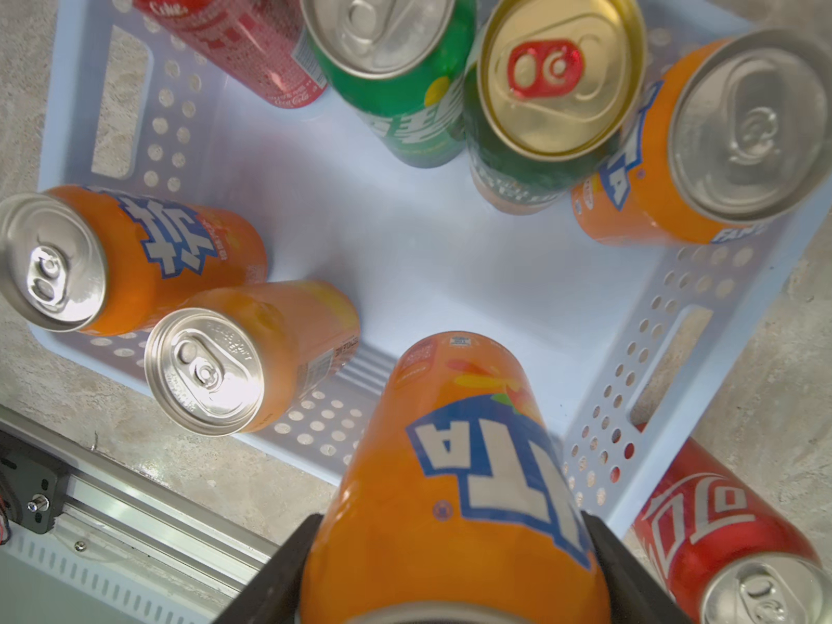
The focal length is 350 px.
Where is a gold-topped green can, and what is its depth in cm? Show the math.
Pixel: (554, 81)
Opposite edges: (465, 107), (633, 107)
Span in pixels = 633 - 465 = 168 px
Actual span ≈ 5.7 cm
Distance from the camera = focal length · actual span / span in pixels = 350 · 5.7 / 168 = 11.9 cm
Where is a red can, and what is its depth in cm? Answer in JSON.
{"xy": [723, 540], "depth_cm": 15.5}
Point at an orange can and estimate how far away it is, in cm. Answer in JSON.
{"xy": [733, 140], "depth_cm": 11.5}
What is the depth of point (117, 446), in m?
0.306
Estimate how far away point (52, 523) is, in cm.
31.9
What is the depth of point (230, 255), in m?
0.215
